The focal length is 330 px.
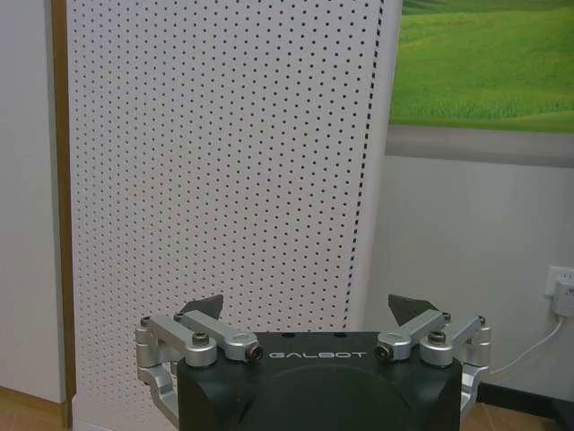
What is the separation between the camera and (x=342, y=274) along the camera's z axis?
1.574ft

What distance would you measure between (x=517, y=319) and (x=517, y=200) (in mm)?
291

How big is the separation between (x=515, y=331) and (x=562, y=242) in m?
0.24

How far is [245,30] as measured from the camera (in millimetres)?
435

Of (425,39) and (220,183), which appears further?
(425,39)

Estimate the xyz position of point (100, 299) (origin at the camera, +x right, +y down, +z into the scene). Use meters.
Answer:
(-0.310, 0.151, 0.570)

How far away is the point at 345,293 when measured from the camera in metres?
0.49

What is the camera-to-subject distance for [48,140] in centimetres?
57.8

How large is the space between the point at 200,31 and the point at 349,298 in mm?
438

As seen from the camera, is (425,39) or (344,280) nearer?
(344,280)

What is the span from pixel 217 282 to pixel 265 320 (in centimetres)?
9.5

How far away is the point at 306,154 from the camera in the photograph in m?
0.45

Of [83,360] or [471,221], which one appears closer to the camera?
[83,360]

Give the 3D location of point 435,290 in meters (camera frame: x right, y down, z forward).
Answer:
(0.405, 0.199, 0.838)

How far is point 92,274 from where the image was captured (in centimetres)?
56.9

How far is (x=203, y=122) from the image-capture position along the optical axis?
18.47 inches

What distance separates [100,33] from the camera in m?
0.49

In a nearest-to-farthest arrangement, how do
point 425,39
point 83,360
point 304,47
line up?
point 304,47 < point 83,360 < point 425,39

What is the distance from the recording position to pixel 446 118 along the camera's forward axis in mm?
779

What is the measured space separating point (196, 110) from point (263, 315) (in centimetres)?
32.2

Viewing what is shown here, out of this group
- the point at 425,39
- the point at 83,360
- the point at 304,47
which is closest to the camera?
the point at 304,47

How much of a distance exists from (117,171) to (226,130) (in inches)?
7.86

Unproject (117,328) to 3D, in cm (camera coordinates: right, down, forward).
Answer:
(-28.0, 20.0, 56.6)
